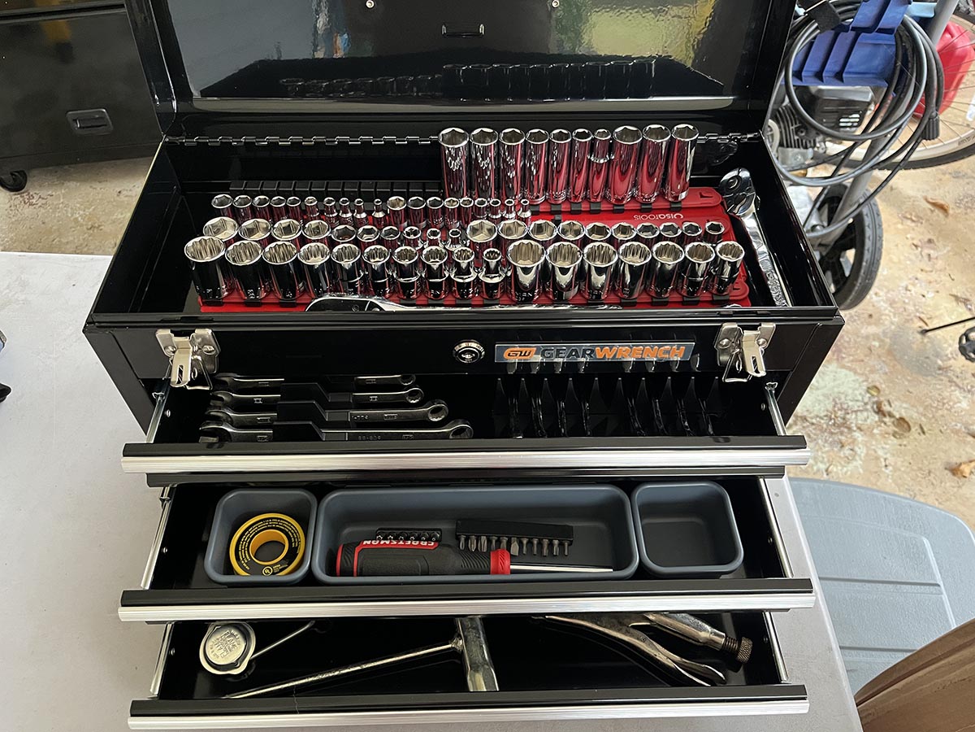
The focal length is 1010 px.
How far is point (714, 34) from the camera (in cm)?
77.7
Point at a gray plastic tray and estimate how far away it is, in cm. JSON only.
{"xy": [482, 503], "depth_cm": 73.3}
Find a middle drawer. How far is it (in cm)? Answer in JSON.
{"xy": [474, 594], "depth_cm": 64.6}
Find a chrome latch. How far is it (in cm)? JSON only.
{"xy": [190, 357], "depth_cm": 67.3}
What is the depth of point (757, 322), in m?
0.666
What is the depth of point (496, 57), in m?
0.789
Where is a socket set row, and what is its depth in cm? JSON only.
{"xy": [457, 254], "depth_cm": 74.2}
